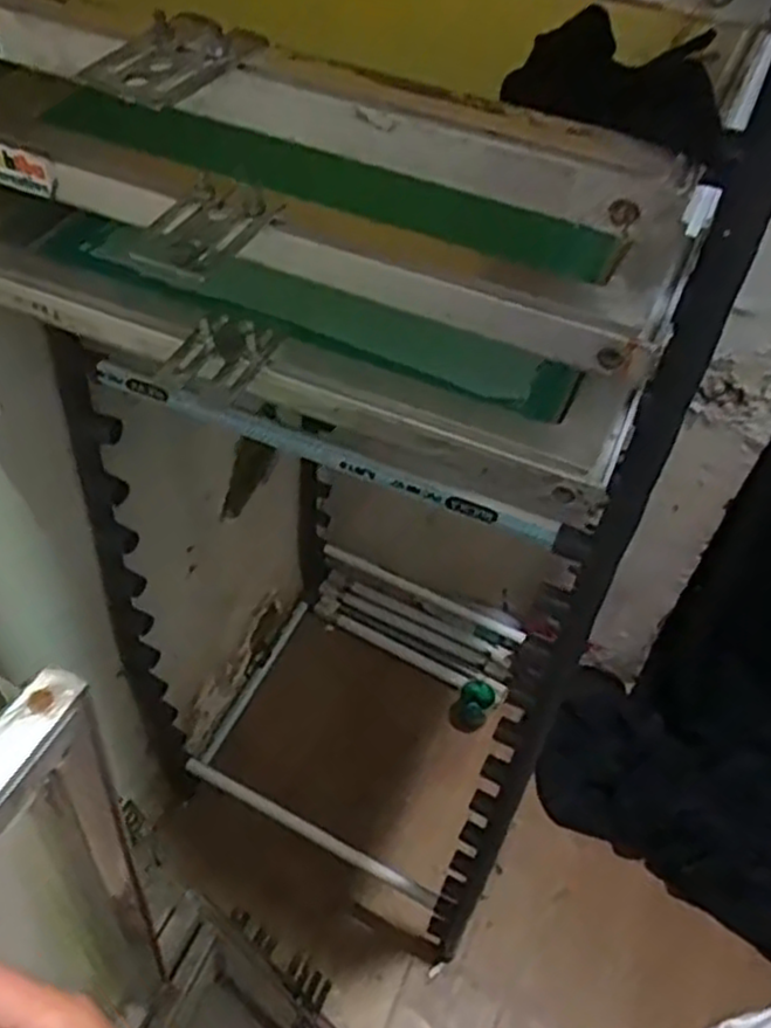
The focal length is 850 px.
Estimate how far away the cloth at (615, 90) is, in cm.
38.7
